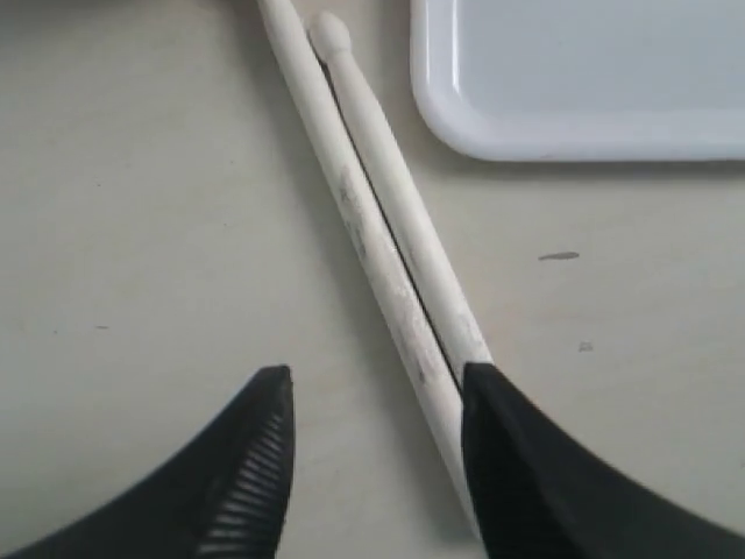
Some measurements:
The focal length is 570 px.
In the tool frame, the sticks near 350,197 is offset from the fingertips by 0.3 inches to the left, 0.8 inches up and 3.8 inches forward.
